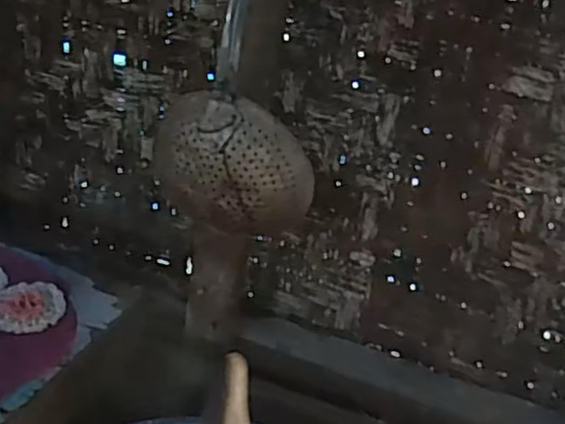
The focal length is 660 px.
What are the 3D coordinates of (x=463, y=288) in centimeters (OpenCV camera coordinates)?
(22.4, 9.2, 86.7)

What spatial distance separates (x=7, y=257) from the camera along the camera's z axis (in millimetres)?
771

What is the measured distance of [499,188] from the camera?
813 millimetres

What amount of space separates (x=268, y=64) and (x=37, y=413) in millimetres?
411

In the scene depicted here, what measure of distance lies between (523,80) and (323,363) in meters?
0.42

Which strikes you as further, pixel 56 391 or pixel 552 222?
pixel 552 222

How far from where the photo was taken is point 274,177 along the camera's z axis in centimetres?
67.5

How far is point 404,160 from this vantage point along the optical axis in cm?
83.9

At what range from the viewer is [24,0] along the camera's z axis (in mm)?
871

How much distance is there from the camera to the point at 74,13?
0.86 metres

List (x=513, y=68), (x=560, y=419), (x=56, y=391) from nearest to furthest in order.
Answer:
(x=56, y=391), (x=513, y=68), (x=560, y=419)

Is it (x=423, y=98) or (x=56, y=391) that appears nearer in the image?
(x=56, y=391)

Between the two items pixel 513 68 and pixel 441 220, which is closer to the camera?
pixel 513 68

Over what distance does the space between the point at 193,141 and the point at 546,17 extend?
41.0 centimetres

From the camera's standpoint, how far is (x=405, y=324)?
3.004 ft

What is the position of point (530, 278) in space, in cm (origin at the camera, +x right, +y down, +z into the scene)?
(29.6, 7.6, 83.6)

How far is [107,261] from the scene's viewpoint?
1.02 meters

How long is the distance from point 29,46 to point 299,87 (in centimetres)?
39.9

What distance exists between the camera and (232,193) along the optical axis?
0.68m

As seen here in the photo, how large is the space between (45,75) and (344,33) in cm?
43.8

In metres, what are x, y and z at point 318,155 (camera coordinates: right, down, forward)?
(0.046, -0.075, 0.866)

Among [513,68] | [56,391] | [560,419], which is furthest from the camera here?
[560,419]

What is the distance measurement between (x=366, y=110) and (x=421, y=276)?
228 millimetres
